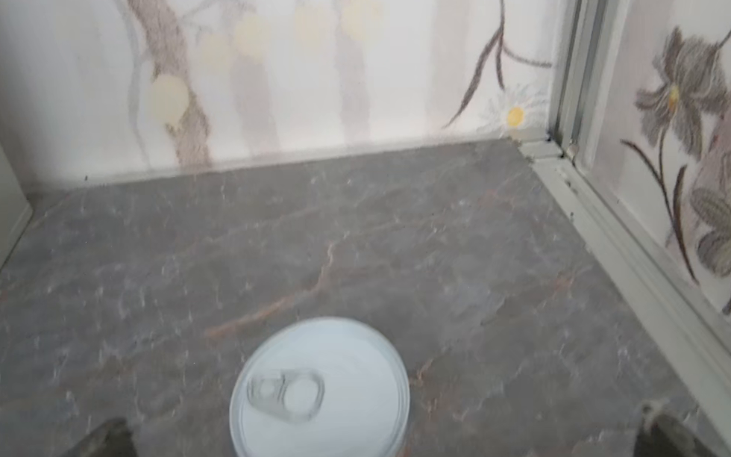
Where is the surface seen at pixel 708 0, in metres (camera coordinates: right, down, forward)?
(0.244, -0.151, 0.332)

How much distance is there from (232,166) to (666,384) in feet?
1.243

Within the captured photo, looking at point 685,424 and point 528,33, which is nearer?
point 685,424

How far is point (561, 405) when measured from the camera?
0.284 metres

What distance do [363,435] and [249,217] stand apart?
0.771ft

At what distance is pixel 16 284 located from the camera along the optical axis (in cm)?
37.0

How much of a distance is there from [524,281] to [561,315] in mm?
32

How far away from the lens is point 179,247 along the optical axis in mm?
390

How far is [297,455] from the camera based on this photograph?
0.210 m

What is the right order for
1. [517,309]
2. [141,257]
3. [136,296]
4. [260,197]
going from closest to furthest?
[517,309] < [136,296] < [141,257] < [260,197]

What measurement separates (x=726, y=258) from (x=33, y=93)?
578 mm

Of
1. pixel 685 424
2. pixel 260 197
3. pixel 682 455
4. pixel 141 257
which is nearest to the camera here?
pixel 682 455

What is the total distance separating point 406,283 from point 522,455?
123mm

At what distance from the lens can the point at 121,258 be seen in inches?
15.12

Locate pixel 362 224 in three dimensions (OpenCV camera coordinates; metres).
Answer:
(-0.001, -0.005, 0.400)

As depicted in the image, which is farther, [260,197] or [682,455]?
[260,197]

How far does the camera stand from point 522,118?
0.530 meters

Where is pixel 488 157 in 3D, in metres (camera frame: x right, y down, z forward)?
(0.115, -0.063, 0.461)

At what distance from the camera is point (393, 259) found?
0.371 metres

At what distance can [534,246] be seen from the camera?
37.2 centimetres

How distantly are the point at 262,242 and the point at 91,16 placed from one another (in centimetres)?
23.7

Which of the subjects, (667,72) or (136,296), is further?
(667,72)

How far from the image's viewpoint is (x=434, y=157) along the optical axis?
46.5cm
